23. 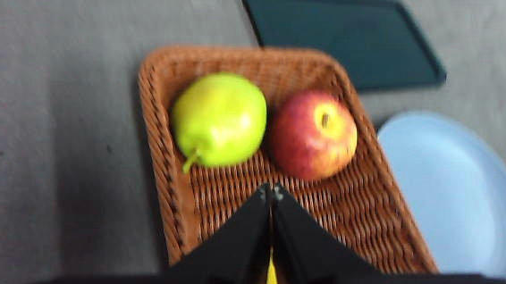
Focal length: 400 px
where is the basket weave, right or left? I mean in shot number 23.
right
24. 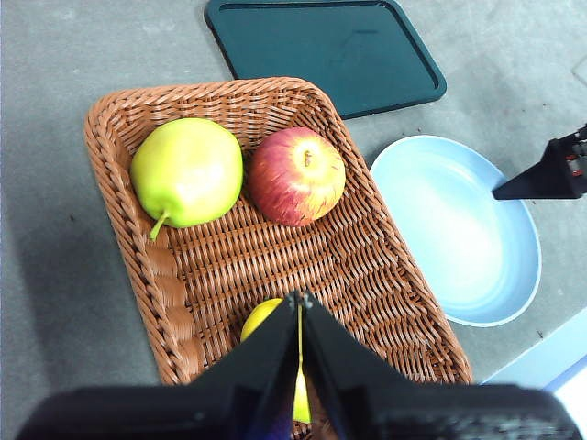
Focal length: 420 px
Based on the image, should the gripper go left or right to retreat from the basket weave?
right
